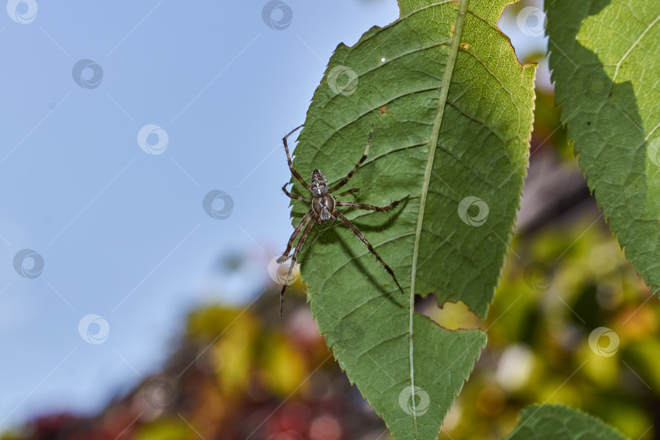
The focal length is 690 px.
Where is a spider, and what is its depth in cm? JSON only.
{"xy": [326, 211], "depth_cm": 10.6}
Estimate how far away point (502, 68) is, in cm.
8.6
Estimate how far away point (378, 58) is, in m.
0.09
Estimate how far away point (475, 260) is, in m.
0.09
